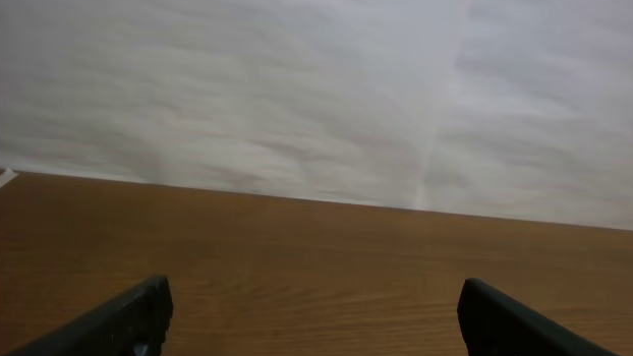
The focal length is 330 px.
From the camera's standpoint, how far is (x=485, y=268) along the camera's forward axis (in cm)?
54.1

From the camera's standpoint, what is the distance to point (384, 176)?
67.2 centimetres

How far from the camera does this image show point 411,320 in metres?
0.412

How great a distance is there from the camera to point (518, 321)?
0.070 m

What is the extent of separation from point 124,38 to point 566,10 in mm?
739

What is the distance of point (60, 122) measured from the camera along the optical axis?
1.944 ft

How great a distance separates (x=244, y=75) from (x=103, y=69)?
9.51 inches

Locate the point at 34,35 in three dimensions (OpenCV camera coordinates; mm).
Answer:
(-463, -234, 528)

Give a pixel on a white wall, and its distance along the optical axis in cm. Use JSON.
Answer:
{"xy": [297, 84], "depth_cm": 58.6}

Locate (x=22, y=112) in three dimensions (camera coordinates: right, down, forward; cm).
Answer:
(-52.9, -11.8, 58.0)

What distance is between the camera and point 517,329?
0.225 feet

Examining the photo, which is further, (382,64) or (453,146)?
(453,146)

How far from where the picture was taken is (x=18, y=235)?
18.23 inches

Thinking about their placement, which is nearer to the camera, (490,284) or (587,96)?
(490,284)

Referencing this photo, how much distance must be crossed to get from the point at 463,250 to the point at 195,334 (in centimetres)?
45.0

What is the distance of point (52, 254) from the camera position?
1.426 feet

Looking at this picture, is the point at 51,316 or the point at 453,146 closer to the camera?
the point at 51,316

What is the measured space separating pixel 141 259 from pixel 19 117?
394 mm
